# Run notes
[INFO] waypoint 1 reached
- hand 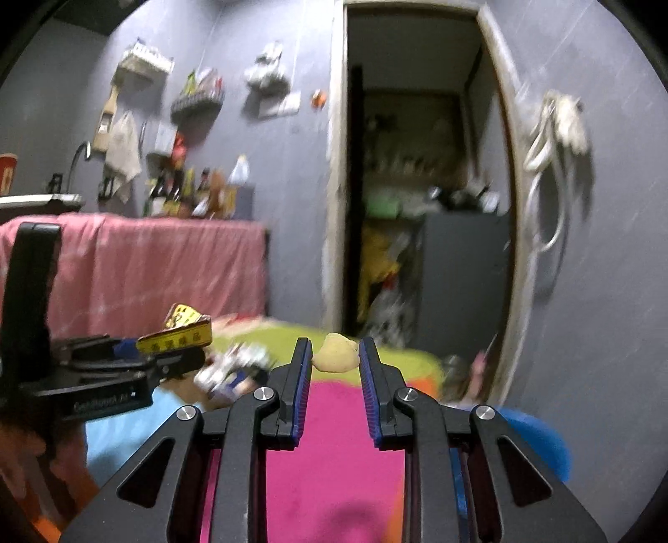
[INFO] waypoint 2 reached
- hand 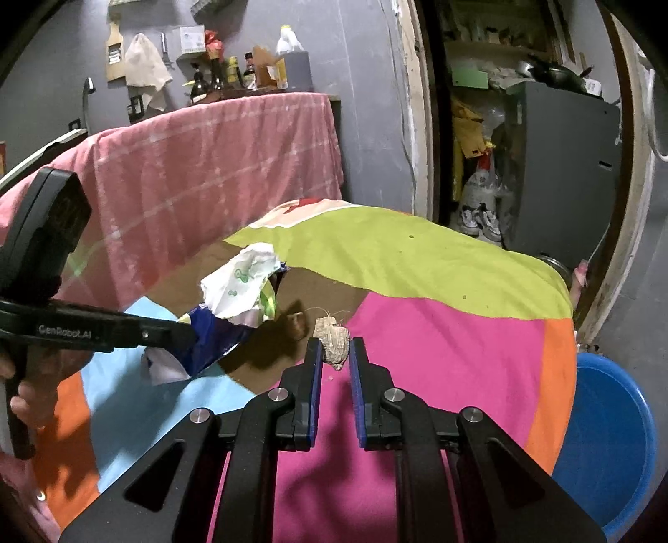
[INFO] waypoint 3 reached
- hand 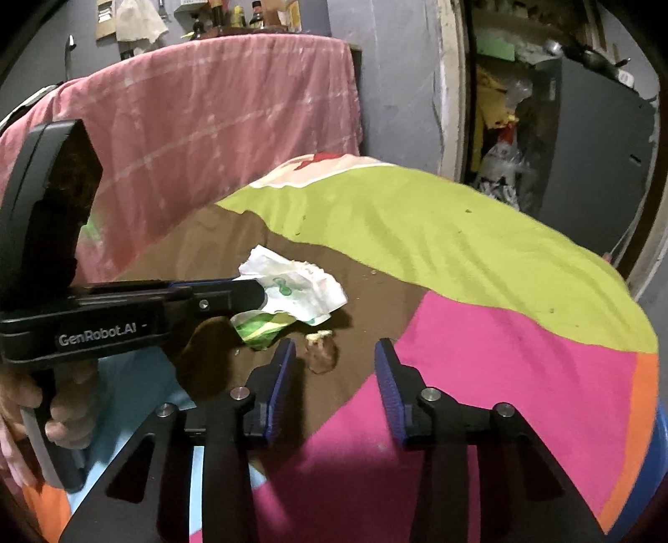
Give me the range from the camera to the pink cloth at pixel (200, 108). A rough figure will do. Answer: 10 in
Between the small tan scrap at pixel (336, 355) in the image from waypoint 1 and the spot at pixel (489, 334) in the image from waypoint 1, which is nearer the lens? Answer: The small tan scrap at pixel (336, 355) in the image from waypoint 1
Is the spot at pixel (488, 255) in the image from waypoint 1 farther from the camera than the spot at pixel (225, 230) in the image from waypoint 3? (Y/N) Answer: Y
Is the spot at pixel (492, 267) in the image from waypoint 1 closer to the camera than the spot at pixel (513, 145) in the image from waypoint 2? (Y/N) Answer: N
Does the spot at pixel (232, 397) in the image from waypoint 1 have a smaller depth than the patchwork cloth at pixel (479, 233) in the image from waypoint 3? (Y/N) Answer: N
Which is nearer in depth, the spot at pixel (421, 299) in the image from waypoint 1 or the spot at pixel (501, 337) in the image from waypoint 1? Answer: The spot at pixel (501, 337) in the image from waypoint 1
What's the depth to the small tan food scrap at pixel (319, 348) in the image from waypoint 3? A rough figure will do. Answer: 5 in
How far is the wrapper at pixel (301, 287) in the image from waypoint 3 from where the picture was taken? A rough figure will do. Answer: 5 in
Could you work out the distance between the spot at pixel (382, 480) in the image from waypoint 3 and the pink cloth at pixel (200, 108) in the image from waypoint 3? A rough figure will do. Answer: 16 in
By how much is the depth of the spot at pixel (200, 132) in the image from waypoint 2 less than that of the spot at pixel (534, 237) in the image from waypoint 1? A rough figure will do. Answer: 14 in
